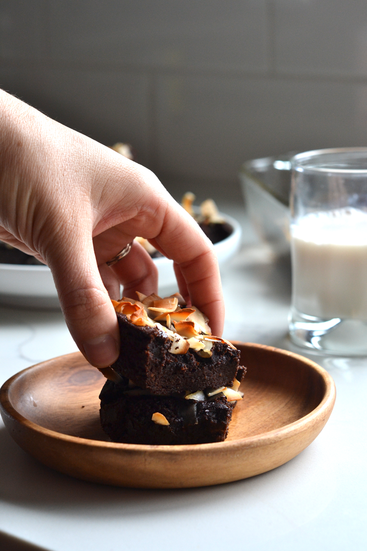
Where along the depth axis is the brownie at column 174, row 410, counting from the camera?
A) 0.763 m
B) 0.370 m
B
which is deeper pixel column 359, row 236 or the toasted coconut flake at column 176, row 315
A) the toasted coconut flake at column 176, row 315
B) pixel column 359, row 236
B
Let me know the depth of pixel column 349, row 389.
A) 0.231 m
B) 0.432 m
B
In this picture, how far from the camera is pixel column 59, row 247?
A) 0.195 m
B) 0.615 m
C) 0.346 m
C
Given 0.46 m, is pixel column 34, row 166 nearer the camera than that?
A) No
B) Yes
B
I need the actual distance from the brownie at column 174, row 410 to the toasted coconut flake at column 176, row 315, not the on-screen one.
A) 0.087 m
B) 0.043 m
B
